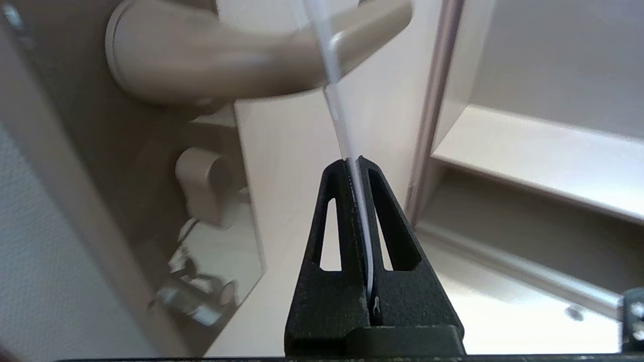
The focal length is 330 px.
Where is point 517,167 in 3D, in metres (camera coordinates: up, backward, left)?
(0.052, -1.036, -0.623)

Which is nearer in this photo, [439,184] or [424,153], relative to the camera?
[424,153]

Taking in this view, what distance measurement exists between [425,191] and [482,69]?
545 mm

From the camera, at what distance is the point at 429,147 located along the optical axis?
1054 mm

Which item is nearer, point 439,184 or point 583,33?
point 583,33

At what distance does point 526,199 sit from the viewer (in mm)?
1358

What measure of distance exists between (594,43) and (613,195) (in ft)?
1.690

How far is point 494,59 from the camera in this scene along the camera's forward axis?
4.078ft

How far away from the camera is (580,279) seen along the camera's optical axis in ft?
3.574

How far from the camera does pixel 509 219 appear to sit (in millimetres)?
1290

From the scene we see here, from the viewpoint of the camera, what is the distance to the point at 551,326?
1015 millimetres

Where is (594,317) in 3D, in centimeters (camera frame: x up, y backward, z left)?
(-42.5, -102.9, -86.6)

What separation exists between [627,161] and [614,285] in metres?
0.410

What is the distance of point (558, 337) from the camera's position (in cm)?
99.0

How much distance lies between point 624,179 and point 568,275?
35.8 cm

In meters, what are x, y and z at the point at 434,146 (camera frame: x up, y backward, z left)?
(0.122, -1.064, -0.366)

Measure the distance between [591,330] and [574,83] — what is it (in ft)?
2.699

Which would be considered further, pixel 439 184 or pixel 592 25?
pixel 439 184

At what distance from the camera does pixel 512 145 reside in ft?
3.711

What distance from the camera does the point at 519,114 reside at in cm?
129.0

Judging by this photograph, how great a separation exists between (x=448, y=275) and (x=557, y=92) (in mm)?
778
